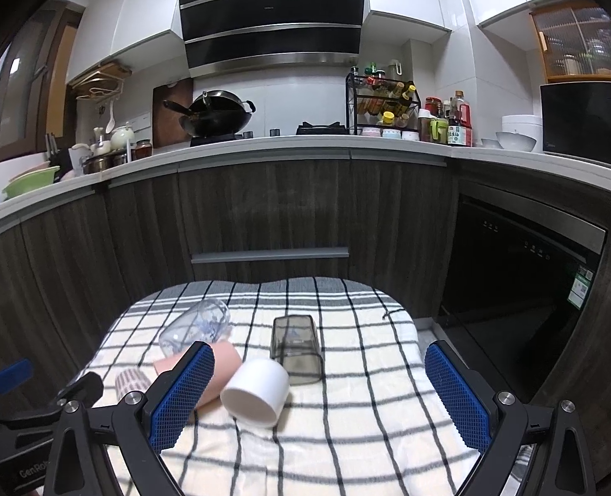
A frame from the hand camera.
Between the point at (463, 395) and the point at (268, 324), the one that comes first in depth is the point at (463, 395).
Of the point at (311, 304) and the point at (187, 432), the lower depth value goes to the point at (187, 432).
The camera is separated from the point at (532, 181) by 435 mm.
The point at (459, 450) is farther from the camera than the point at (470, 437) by 123 mm.
